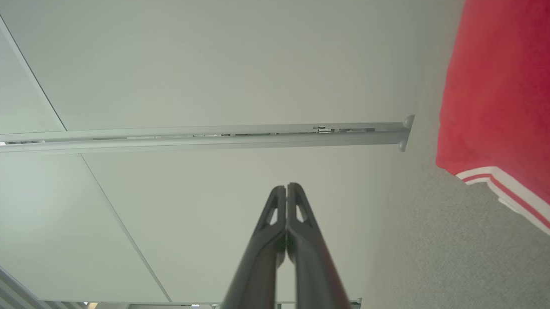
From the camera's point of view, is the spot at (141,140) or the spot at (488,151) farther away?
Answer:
Out of the spot at (488,151) and the spot at (141,140), the one further from the camera is the spot at (141,140).
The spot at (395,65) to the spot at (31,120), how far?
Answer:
A string stretched from the spot at (395,65) to the spot at (31,120) would measure 1.028 m.
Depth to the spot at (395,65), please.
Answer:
From the lens, the spot at (395,65) is about 0.590 m away.
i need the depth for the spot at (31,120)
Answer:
The spot at (31,120) is at a depth of 0.737 m.
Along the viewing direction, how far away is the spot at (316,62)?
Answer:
The camera's distance to the spot at (316,62) comes out to 0.608 m.
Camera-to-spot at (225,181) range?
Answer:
In this image, the depth of the spot at (225,181) is roughly 0.824 m.
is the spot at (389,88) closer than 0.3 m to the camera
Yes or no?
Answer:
no
